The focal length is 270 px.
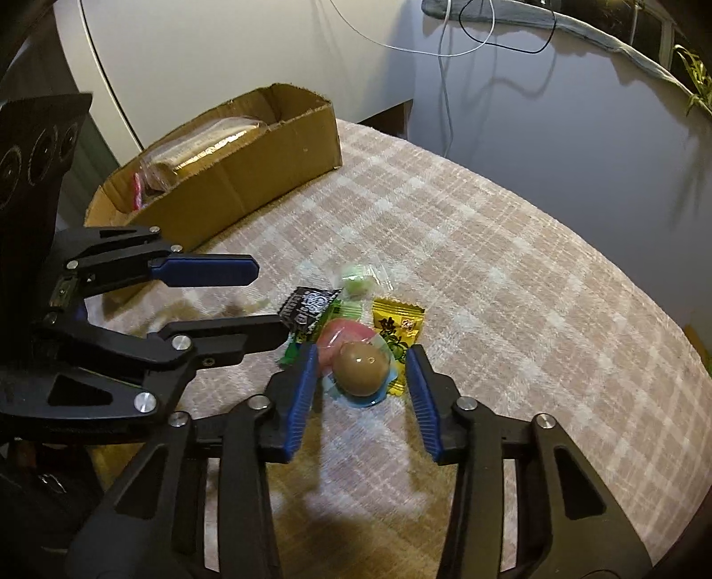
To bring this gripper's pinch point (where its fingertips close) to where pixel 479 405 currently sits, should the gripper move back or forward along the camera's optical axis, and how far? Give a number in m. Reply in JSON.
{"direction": "back", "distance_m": 0.055}

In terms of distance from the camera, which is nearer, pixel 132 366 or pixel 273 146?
pixel 132 366

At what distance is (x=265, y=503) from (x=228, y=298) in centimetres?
15.1

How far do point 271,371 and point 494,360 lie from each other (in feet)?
0.41

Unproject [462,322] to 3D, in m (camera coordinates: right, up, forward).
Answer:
(0.060, -0.023, 0.147)

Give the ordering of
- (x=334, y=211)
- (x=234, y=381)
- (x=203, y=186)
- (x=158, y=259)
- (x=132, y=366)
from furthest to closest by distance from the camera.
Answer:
(x=334, y=211) → (x=203, y=186) → (x=234, y=381) → (x=158, y=259) → (x=132, y=366)

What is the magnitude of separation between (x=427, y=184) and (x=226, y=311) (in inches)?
7.15

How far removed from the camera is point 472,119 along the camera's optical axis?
1.759ft

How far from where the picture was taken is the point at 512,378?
12.5cm

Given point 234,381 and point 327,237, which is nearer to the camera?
point 234,381

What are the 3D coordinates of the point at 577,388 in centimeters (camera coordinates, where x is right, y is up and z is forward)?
(12.9, -6.2, 11.3)

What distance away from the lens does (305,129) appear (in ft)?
0.61

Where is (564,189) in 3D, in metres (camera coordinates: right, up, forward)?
(0.469, 0.207, 0.464)

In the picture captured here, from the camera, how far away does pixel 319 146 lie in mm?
207

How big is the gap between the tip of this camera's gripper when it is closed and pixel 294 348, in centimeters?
3.9

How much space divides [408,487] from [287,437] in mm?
80

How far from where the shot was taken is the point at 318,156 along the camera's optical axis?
214 mm

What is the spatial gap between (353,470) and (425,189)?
20.2cm

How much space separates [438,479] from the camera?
10.4 centimetres

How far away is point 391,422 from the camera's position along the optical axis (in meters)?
0.12

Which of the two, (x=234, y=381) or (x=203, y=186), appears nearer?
(x=234, y=381)

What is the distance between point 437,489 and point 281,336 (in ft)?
0.35

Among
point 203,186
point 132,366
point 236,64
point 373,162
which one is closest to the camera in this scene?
point 132,366

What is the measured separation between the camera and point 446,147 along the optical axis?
660mm

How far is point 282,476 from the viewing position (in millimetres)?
111

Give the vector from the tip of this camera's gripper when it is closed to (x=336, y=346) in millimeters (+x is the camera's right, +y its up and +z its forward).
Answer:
(-11, 5, 1)

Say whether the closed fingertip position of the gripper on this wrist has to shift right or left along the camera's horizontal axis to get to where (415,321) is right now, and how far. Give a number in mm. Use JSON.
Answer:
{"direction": "right", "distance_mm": 29}
